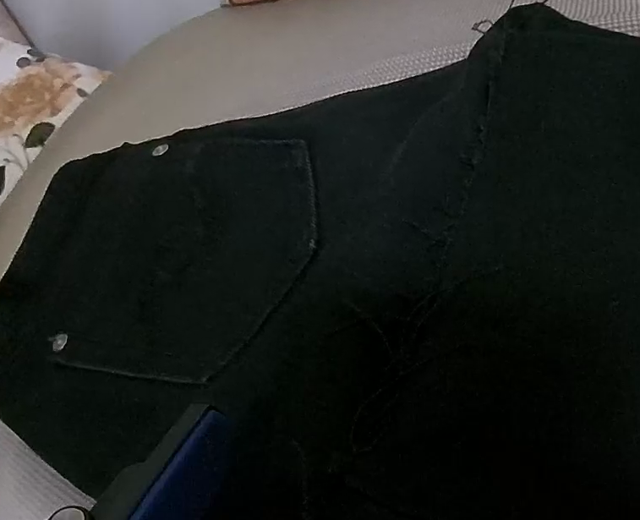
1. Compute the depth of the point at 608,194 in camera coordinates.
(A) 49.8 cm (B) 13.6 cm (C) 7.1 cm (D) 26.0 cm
B
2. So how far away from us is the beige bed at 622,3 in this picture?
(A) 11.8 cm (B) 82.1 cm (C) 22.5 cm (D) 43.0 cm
C
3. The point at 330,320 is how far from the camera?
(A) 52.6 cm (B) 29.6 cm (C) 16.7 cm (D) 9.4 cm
C
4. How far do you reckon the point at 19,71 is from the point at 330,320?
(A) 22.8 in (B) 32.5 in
B
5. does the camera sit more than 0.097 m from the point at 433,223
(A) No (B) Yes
B
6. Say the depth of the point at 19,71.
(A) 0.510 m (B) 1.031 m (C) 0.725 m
C
